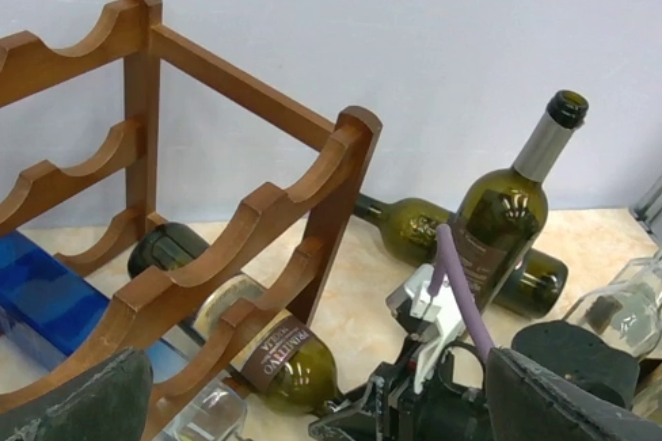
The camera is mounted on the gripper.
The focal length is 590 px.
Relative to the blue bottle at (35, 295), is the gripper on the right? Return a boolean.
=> true
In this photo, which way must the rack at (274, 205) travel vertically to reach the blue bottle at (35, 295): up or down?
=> down
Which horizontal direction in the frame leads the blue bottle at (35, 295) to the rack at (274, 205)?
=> right
